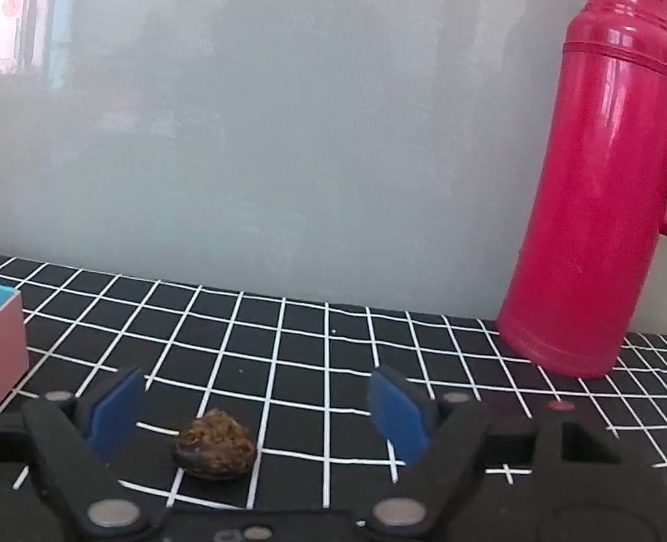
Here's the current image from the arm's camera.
(1) How far from the camera would you say the surface at [233, 369] is? A rough figure will do.
Solution: Around 0.34 m
(2) The surface at [420, 121] is how far from the camera? A rough figure will do.
Solution: Around 0.44 m
(3) Camera distance of the checked tablecloth at [303, 338]? A rough figure will do.
Solution: Around 0.39 m
(4) is the pink flask at [616, 182] more distant from the lens than the surface at [284, 90]
Solution: No
